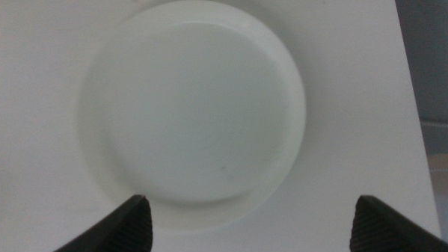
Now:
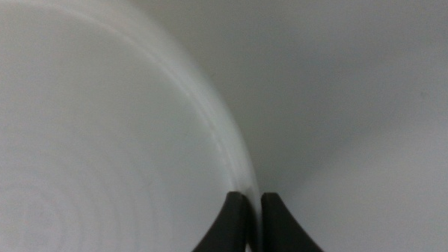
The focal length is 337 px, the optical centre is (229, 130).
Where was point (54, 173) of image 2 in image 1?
[206, 95]
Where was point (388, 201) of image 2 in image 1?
[353, 113]
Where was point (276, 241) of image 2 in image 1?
on the gripper
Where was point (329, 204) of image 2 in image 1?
[326, 114]
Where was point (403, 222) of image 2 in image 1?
[360, 123]
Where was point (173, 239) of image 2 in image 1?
[257, 127]
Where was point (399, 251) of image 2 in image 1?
[359, 137]
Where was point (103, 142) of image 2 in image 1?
[229, 82]
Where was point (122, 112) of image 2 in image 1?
[238, 70]
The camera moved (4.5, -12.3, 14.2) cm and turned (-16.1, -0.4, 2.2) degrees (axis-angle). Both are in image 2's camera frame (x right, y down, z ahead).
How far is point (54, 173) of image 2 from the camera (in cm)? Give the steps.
Same point in image 1: (206, 95)
Lens distortion: small
Without the rotation = (206, 95) rotated by (16.1, 0.4, -2.2) degrees = (203, -5)
Shift in y = -5 - 173 = -178 px
Pixels from centre = -5 - 130 = -135 px
Depth = (focal length * move down - pixels from centre * move ahead) / shift = (337 * (-12.3) - (-135) * 14.2) / (-178) = (-4145.1 - (-1917)) / (-178) = -2228.1 / (-178) = 12.5 cm
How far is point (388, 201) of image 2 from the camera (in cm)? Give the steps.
Same point in image 1: (353, 113)
Lens distortion: small
Without the rotation = (353, 113) rotated by (16.1, 0.4, -2.2) degrees = (360, 9)
Shift in y = 9 - 201 = -192 px
Pixels from centre = 9 - 130 = -121 px
Depth = (focal length * move down - pixels from centre * move ahead) / shift = (337 * (-12.3) - (-121) * 14.2) / (-192) = (-4145.1 - (-1718.2)) / (-192) = -2426.9 / (-192) = 12.6 cm
